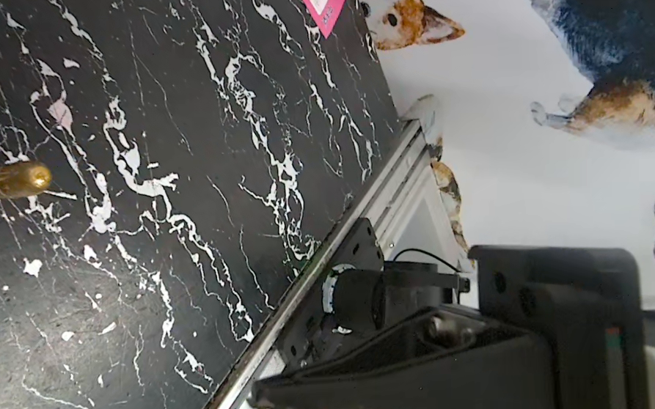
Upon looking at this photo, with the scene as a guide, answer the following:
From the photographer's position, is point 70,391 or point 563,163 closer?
point 70,391

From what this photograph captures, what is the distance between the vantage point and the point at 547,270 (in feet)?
0.495

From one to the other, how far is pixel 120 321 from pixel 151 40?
0.677 ft

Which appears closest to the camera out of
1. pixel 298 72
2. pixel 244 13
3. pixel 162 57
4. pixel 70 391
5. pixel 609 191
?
pixel 70 391

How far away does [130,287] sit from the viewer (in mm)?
361

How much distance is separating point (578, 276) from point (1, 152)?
313 mm

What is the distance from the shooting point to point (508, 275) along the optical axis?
0.541 ft

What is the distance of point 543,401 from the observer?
13.4 cm

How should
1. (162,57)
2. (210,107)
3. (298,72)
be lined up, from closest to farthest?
1. (162,57)
2. (210,107)
3. (298,72)

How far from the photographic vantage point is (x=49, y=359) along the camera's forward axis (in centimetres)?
31.3

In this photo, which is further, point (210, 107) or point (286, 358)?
point (286, 358)

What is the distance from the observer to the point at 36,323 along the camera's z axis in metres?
0.307

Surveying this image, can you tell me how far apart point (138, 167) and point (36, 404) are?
166mm

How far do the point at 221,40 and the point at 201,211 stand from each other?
0.489 ft

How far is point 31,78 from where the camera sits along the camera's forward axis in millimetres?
303

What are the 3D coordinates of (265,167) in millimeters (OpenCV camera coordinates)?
(-63, -35, 482)

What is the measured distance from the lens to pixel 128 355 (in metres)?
0.360

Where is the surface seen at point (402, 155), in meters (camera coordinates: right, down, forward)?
(0.099, -0.065, 0.692)

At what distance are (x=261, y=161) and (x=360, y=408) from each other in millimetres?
363

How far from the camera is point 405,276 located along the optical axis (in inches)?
18.34

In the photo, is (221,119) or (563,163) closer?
(221,119)

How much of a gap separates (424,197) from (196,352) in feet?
1.421

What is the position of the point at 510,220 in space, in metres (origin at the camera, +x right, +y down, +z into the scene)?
(0.264, 0.020, 0.768)
